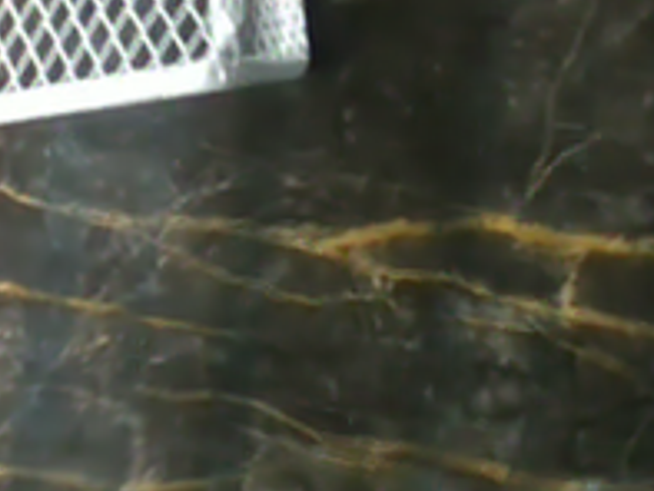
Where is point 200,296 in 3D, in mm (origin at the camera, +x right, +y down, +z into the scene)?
(-25, 10, 297)

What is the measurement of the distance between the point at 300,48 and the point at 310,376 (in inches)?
2.56

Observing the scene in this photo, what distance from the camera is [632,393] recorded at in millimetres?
284

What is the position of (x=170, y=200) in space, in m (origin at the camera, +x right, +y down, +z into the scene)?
(-0.031, -0.009, 0.296)

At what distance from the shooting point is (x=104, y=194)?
11.74 inches

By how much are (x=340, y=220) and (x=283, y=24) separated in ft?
0.140

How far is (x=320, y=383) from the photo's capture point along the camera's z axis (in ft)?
0.967

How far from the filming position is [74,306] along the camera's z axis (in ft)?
0.992

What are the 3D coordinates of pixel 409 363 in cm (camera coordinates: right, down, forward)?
(1.6, 2.2, 29.1)

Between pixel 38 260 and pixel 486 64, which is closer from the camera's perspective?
pixel 486 64

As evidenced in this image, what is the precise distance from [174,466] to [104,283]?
3.9cm

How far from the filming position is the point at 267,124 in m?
0.290

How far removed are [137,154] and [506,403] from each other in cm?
8.6

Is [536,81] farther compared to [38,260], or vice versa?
[38,260]

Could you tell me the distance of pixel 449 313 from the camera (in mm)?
288

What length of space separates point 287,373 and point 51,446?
0.052 metres

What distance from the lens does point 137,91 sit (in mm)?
233

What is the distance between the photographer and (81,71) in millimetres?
293

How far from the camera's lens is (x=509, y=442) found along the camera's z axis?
0.289 m

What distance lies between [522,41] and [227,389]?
0.292ft
